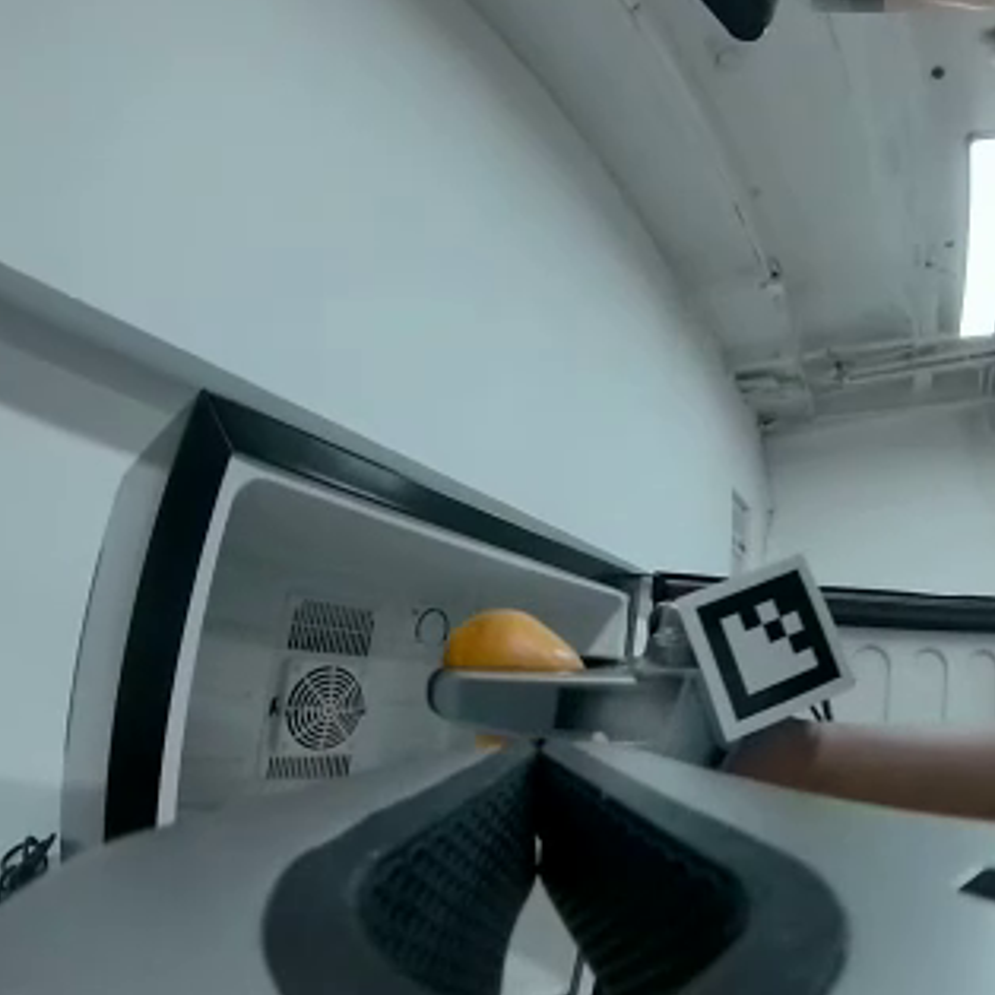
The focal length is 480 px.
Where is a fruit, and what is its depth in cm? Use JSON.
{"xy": [508, 638], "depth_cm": 25.0}
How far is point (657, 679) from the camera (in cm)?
20.8
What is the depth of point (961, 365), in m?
2.35
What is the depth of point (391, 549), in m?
0.33
